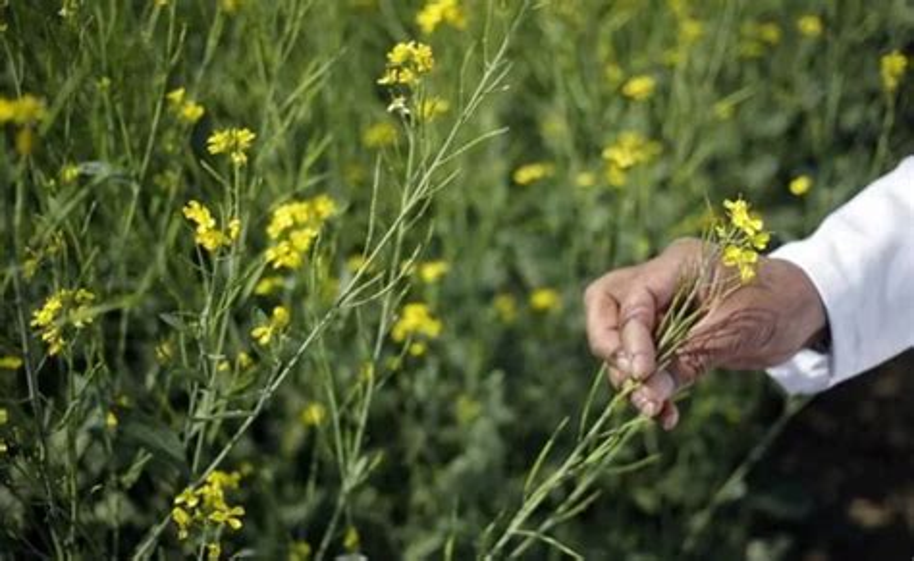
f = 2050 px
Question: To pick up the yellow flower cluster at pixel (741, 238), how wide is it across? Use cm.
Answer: 2.6 cm.

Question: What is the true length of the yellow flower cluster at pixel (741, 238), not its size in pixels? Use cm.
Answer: 4.3 cm.

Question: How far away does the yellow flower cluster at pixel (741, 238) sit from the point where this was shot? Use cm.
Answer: 114.2 cm.

